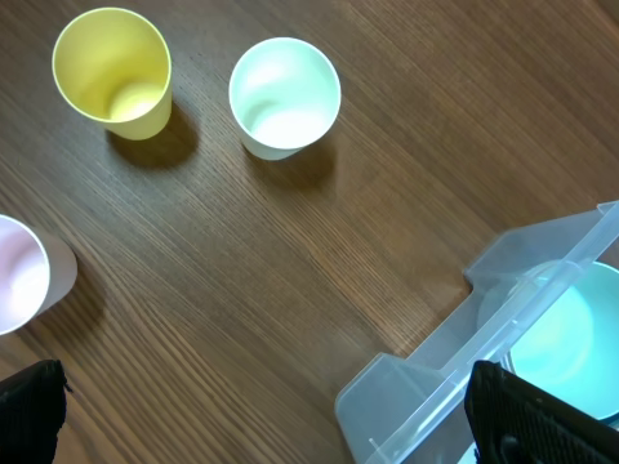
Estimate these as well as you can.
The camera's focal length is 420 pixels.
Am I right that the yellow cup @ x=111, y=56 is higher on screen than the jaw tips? Yes
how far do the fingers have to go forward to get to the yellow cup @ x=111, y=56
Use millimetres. 276
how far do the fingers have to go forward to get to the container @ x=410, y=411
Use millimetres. 101
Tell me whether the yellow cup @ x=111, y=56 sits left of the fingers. Yes
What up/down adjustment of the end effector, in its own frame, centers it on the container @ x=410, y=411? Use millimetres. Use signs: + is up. -128
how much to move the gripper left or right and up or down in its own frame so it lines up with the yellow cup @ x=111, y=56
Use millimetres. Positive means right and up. [-121, 53]
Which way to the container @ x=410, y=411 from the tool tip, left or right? right
